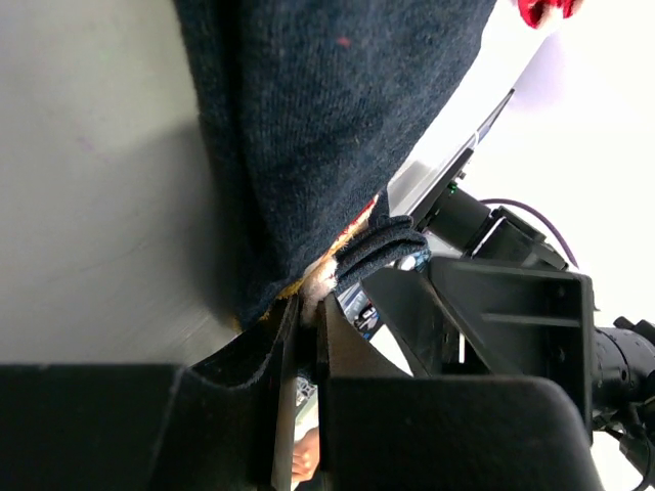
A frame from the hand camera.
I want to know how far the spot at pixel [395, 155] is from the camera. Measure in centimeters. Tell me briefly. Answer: Maybe 13.3cm.
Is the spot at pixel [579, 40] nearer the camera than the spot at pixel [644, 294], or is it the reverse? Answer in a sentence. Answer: The spot at pixel [579, 40] is nearer the lens.
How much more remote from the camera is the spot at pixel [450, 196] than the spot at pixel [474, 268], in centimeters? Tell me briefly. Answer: Just about 28.7cm.
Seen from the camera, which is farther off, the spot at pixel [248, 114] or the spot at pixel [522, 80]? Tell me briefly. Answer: the spot at pixel [522, 80]
